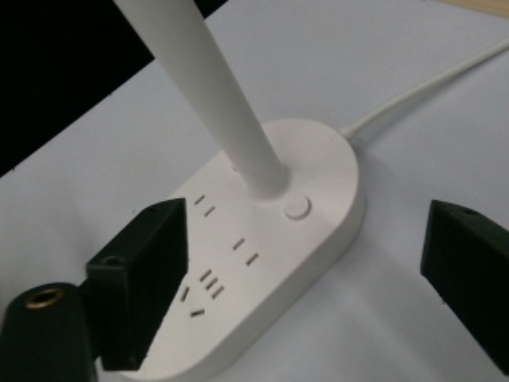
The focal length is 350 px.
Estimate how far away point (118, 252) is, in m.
0.07
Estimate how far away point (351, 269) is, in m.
0.19
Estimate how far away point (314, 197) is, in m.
0.19
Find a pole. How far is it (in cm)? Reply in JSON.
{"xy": [211, 89], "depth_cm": 13.5}
